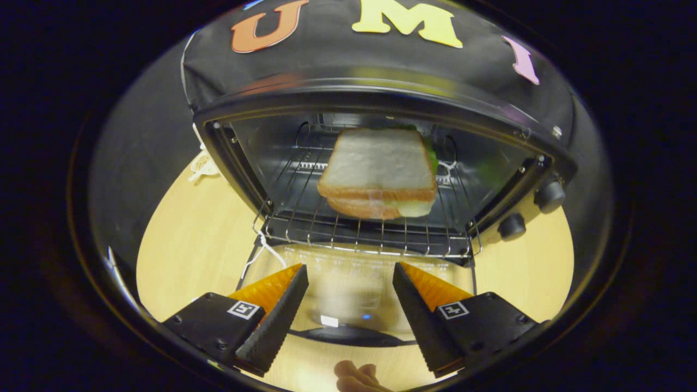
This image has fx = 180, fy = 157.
What's the distance to the sandwich from the camera position? Answer: Roughly 14.3 cm
Does the sandwich fit in 20 cm of space side to side? Return a boolean. Answer: True
